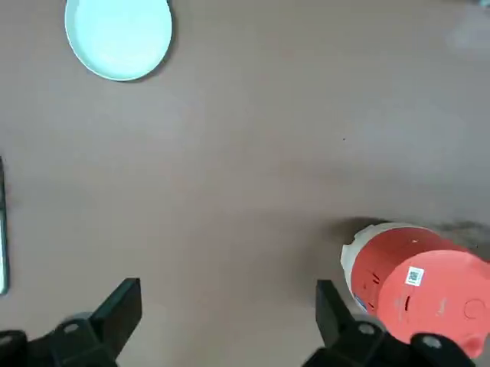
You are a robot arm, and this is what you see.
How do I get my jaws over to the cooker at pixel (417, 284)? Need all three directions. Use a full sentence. From the current fingertip position, the cooker at pixel (417, 284) is reached by moving 246 mm right, 118 mm down and 252 mm forward.
